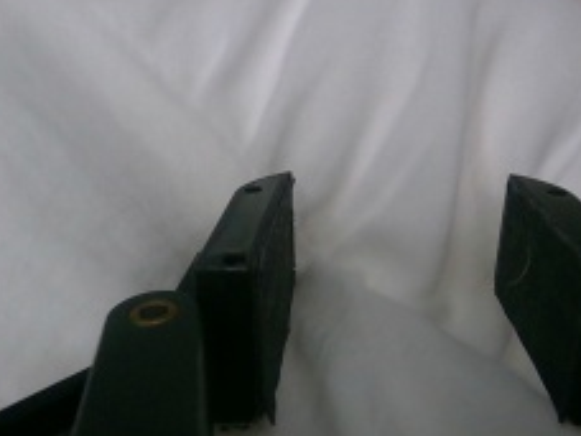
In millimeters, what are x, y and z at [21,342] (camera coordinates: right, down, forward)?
(-74, 34, 162)

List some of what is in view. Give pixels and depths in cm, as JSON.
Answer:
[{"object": "pillow", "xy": [57, 82], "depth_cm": 21.2}]

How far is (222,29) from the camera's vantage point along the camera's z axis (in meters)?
0.22

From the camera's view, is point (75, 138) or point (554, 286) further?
point (75, 138)

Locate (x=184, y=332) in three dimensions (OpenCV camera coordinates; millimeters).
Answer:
(-13, 14, 70)

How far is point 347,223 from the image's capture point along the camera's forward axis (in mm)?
181

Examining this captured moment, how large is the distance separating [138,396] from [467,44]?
0.20 meters

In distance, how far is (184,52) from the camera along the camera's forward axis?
0.720 ft

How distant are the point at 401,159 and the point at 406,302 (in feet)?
0.17

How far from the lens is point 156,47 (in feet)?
0.72

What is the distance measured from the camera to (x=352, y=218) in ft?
0.60

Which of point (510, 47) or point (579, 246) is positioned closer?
point (579, 246)

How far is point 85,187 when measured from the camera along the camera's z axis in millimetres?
190

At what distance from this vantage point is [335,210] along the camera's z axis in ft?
0.60

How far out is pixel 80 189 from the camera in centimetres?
19.0

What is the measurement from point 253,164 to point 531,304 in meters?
0.12

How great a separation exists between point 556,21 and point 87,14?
19.8cm
